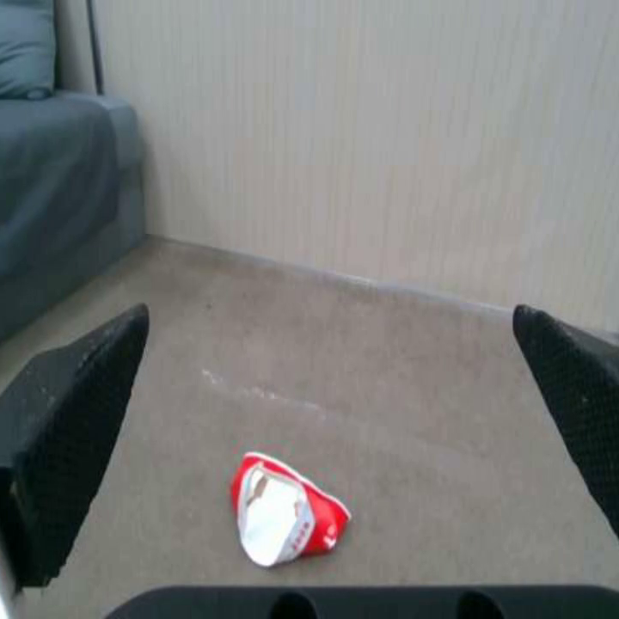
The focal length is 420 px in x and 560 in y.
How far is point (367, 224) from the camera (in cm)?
105.0
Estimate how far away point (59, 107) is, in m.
0.92
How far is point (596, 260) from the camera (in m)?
0.92
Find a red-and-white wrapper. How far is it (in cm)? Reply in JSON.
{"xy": [286, 520], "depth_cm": 51.3}
